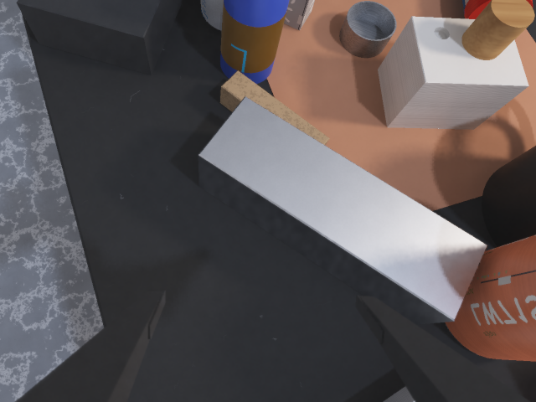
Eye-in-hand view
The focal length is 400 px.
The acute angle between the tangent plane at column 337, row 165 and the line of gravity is 90 degrees.
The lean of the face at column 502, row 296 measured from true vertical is 0 degrees.
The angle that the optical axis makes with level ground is 68 degrees.
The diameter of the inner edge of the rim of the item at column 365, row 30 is 4 centimetres.
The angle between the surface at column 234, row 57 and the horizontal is 90 degrees.
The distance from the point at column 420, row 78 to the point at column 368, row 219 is 11 centimetres.
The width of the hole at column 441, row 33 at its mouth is 1 centimetre.
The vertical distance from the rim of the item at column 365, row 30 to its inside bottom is 2 centimetres.
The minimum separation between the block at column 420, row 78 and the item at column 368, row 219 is 7 centimetres.
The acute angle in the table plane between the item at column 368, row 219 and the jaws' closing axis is 33 degrees.
